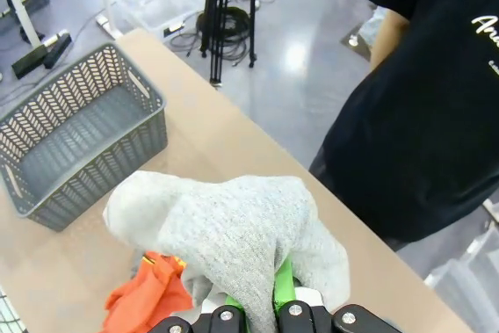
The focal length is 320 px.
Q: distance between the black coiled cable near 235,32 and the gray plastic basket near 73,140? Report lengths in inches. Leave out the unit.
63.8
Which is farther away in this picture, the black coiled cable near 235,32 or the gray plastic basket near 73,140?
black coiled cable
